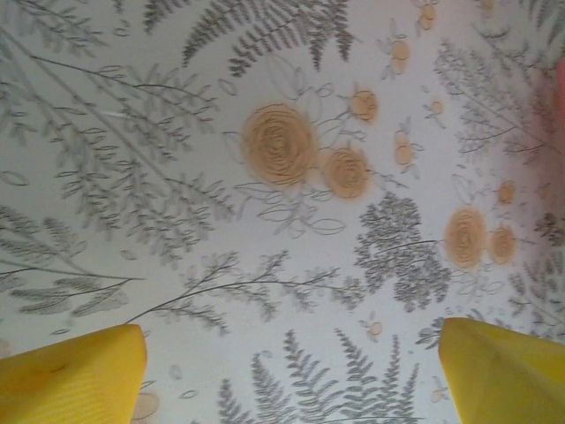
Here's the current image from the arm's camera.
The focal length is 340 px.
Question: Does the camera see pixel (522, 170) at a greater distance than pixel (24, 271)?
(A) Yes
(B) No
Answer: A

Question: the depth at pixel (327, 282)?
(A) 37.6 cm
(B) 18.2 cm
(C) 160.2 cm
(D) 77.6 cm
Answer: B

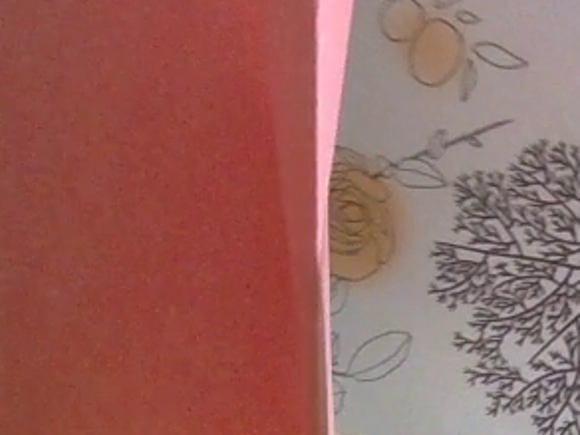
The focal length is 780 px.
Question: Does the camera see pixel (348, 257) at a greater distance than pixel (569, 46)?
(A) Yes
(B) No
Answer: A

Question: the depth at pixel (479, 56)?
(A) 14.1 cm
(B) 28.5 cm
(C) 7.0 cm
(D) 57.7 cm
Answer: A

